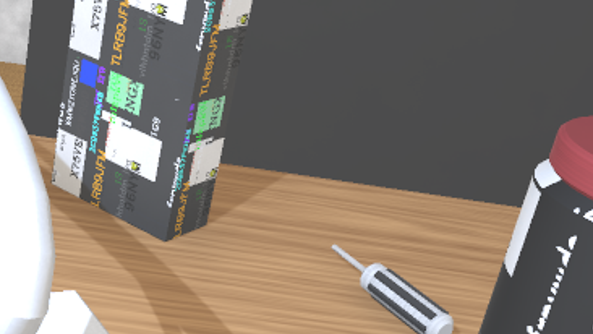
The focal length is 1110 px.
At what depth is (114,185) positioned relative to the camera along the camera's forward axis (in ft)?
1.98

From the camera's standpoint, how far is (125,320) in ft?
1.67

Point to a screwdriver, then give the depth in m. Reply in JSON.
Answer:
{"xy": [404, 300], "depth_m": 0.561}

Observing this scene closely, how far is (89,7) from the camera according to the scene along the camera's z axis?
585 millimetres

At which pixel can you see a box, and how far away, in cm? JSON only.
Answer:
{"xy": [154, 51], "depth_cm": 56.8}

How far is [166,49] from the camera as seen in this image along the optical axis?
56.4 cm

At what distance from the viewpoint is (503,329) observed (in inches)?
17.64

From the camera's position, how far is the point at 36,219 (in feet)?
0.69
